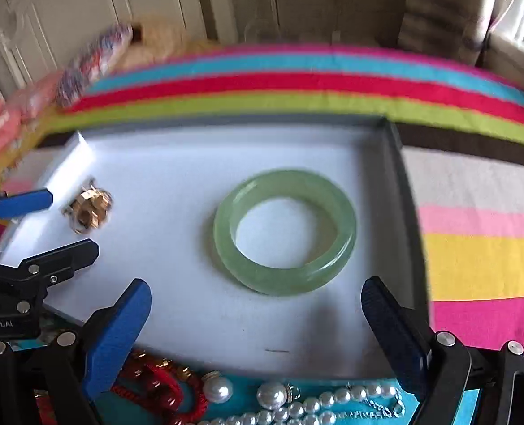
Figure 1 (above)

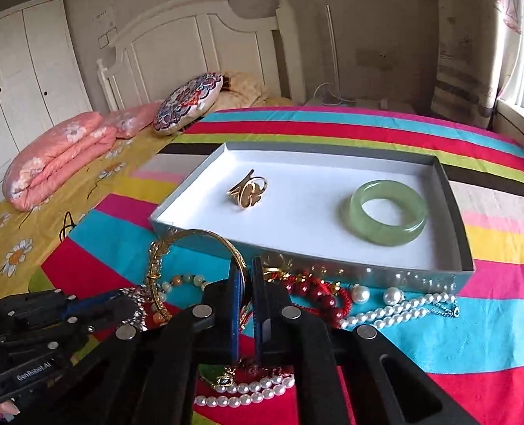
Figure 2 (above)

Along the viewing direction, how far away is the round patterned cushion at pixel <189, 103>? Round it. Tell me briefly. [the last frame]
Depth: 85 cm.
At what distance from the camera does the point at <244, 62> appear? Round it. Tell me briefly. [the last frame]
Roughly 107 cm.
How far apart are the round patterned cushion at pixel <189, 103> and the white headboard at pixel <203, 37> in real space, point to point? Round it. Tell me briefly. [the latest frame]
Around 55 cm.
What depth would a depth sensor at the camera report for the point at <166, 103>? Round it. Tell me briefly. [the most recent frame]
About 100 cm from the camera.
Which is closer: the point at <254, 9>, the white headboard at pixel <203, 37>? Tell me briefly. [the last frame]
The point at <254, 9> is closest.
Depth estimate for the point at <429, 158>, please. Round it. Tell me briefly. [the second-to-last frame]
Around 19 cm.
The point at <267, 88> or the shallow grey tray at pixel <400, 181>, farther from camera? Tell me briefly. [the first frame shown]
Probably the point at <267, 88>.
